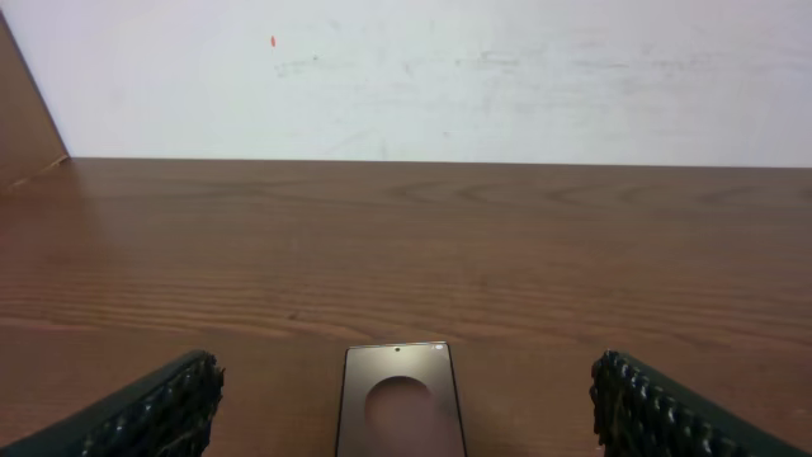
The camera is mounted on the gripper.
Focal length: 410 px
Operator: distance left right from fingers to the phone, in millimetres?
Robot: Left by 6 millimeters
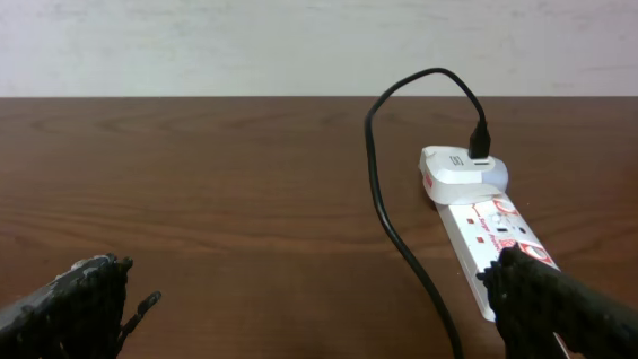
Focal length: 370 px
Operator: distance left right from fingers to the black plug, in millimetres?
Robot: Right by 160 millimeters
